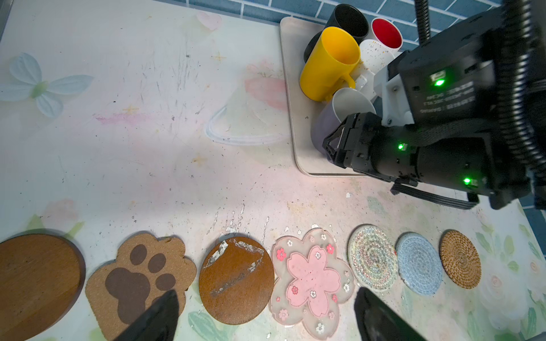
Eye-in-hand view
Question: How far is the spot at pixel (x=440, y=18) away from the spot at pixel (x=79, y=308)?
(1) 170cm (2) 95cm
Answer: (2)

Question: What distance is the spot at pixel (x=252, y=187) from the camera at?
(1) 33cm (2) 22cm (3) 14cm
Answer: (1)

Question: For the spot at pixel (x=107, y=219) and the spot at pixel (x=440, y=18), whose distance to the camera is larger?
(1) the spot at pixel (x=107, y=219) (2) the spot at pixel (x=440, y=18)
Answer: (2)

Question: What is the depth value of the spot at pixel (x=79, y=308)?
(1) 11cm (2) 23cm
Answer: (2)

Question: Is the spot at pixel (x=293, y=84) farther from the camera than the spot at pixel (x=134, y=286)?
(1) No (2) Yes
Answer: (2)

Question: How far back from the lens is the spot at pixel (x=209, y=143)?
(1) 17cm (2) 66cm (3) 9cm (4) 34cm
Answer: (4)

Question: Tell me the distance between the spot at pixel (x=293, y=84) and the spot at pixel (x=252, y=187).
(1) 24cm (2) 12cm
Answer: (1)

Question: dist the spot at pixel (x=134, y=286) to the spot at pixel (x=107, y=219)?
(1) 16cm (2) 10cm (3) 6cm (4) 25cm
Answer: (2)

